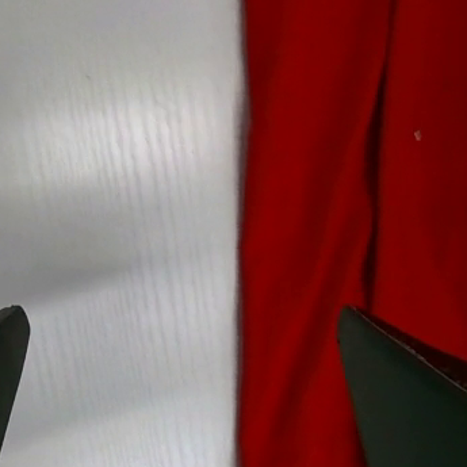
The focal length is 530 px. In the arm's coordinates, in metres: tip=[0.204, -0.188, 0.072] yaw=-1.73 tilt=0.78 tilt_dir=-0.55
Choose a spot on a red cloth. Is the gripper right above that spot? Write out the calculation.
Red cloth: pixel (401, 39)
Spot straight below the gripper: (124, 273)
Error right in the picture ≈ 0.123 m
Error up in the picture ≈ 0.095 m
Picture right, in the arm's axes = (cos(yaw), sin(yaw)) = (cos(-1.73), sin(-1.73)) = (-0.159, -0.987)
Picture up, in the arm's axes = (-sin(yaw), cos(yaw)) = (0.987, -0.159)
Move = error right × picture right + error up × picture up = 0.123 × (-0.159, -0.987) + 0.095 × (0.987, -0.159) = (0.074, -0.137) m
New position = tip + move = (0.204, -0.188) + (0.074, -0.137) = (0.278, -0.325) m
Distance to move = √(0.074² + (-0.137)²) = 0.156 m
Lined up (within 0.02 m)? 0.156 ≥ 0.02, so no
